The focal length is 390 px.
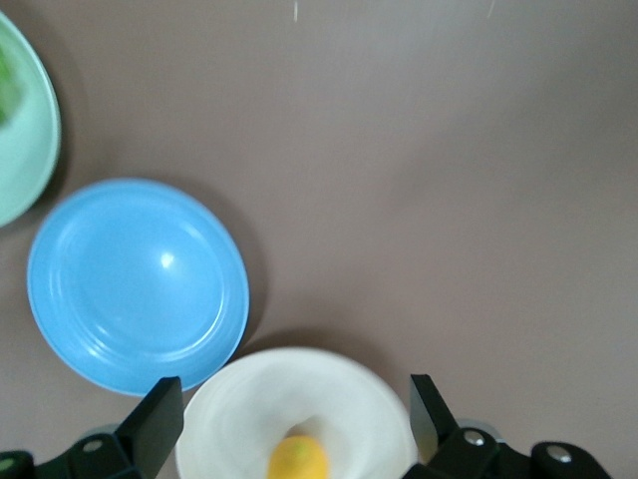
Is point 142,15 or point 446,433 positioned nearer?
point 446,433

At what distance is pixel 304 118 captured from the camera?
32.8 cm

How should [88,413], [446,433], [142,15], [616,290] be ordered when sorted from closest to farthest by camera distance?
[446,433], [142,15], [616,290], [88,413]

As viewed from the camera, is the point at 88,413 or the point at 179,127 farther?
the point at 88,413

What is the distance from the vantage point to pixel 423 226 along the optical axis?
343 millimetres

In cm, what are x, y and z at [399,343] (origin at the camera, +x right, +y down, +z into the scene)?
(7.4, 9.7, 36.6)

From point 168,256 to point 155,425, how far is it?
0.795 ft

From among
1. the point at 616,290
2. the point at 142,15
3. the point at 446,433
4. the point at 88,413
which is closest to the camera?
the point at 446,433

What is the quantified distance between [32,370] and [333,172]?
36.2 centimetres

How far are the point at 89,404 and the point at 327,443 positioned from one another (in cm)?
24.7

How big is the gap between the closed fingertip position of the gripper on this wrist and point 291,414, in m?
0.239

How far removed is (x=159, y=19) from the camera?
316 mm

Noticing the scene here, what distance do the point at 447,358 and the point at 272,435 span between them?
0.187 metres

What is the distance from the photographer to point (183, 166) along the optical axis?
0.340 m

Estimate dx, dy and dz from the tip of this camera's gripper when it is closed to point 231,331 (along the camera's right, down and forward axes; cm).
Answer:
(-6.9, 2.0, 17.7)

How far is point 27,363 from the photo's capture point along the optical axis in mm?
385

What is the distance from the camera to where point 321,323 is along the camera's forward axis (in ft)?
1.197

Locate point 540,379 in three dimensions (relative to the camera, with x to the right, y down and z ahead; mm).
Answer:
(210, 133, 367)

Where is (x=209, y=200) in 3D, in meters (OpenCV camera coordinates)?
(-0.100, -0.037, 0.346)

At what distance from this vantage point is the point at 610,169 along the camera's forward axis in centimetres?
32.6

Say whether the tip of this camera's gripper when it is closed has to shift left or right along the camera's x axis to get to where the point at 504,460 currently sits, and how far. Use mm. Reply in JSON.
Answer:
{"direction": "right", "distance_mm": 59}

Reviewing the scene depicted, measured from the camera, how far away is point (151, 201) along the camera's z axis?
0.333 meters

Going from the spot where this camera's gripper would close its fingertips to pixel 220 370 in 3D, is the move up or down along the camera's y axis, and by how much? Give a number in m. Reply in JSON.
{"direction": "down", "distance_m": 0.055}

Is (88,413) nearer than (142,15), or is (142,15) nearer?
(142,15)

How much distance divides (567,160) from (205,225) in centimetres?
31.6

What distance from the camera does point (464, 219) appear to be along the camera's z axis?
34.0 cm

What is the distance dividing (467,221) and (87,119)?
345 mm
